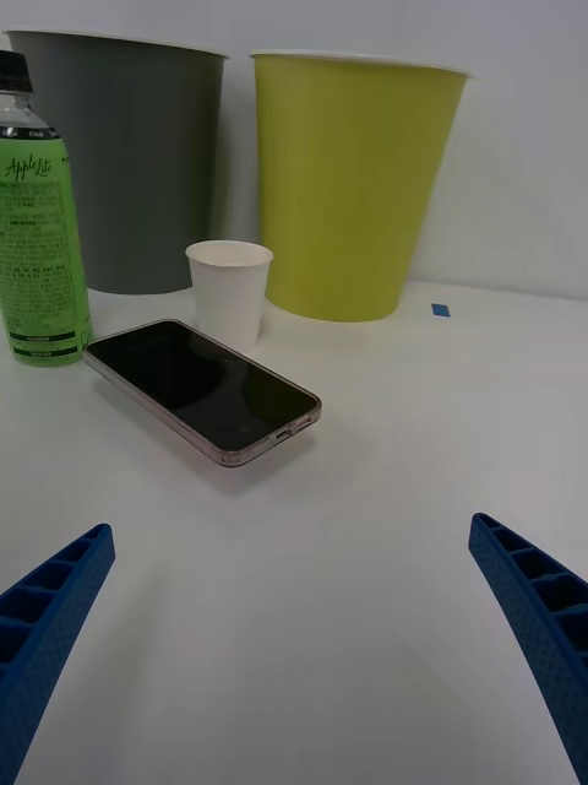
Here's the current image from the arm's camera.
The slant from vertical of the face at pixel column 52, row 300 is 1 deg.
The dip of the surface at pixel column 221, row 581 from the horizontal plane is 0 deg.
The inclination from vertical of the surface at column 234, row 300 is 12 deg.
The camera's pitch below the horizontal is 31 deg.
